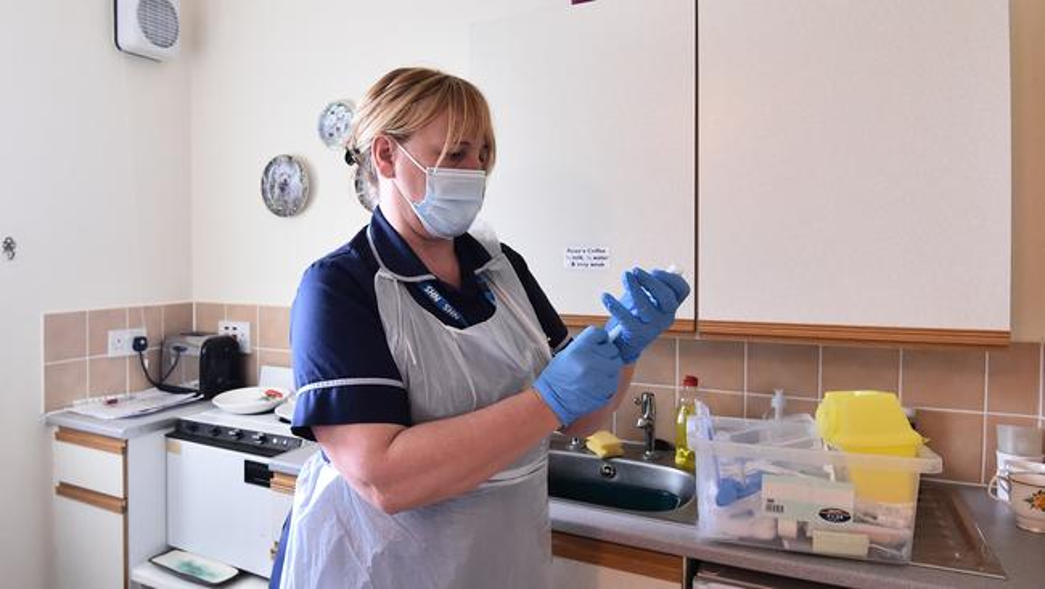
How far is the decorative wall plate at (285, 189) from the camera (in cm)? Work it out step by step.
Endpoints: (285, 154), (285, 217)
True size ≈ 23.5 cm
Size in the image = 217 − 154 = 63 px
Focal length ≈ 650 px
Distance = focal length × true size / size in the image = 650 × 23.5 / 63 = 242.5 cm
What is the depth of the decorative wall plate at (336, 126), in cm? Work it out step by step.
Endpoints: (336, 100), (336, 148)
True size ≈ 17.0 cm
Size in the image = 148 − 100 = 48 px
Distance = focal length × true size / size in the image = 650 × 17.0 / 48 = 230.2 cm
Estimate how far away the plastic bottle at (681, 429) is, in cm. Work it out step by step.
Endpoints: (688, 374), (683, 470)
True size ≈ 24.6 cm
Size in the image = √((688 − 683)² + (470 − 374)²) = 96 px
Distance = focal length × true size / size in the image = 650 × 24.6 / 96 = 166.6 cm
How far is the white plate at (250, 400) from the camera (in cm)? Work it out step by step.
Endpoints: (211, 400), (285, 400)
True size ≈ 25.5 cm
Size in the image = 285 − 211 = 74 px
Distance = focal length × true size / size in the image = 650 × 25.5 / 74 = 224.0 cm
